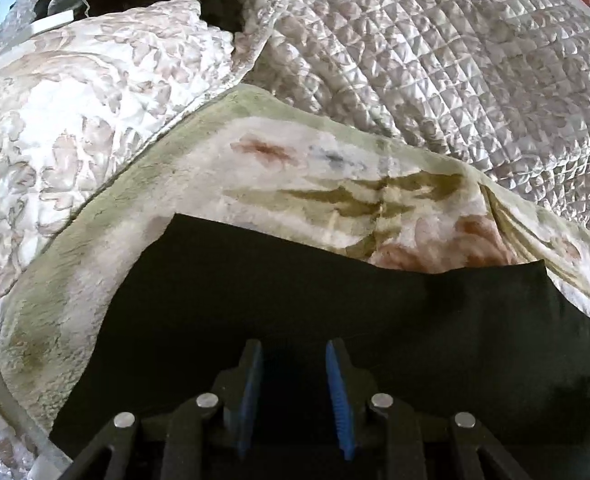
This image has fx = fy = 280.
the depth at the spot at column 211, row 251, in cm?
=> 16.5
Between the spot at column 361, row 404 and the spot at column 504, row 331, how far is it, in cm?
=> 14.6
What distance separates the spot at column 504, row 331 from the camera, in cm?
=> 14.7
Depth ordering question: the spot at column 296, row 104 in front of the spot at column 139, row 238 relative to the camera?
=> no
